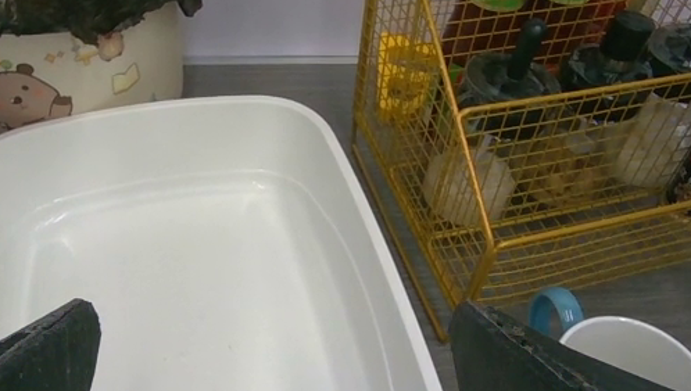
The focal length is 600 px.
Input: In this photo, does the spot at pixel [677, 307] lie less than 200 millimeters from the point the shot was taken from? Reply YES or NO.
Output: NO
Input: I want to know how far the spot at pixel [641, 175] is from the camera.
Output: Roughly 479 millimeters.
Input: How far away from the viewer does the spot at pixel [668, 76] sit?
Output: I'd estimate 399 millimeters.
